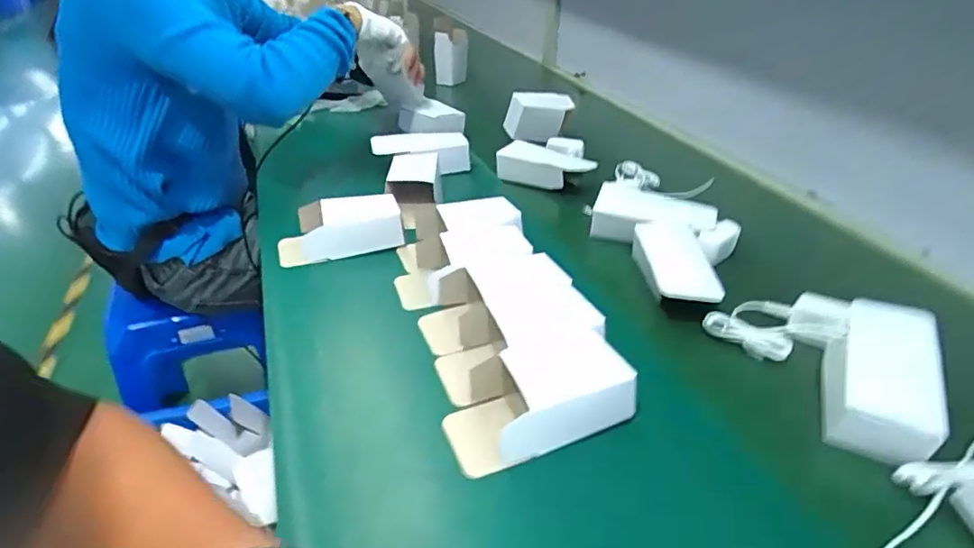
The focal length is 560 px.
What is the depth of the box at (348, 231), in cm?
66.3
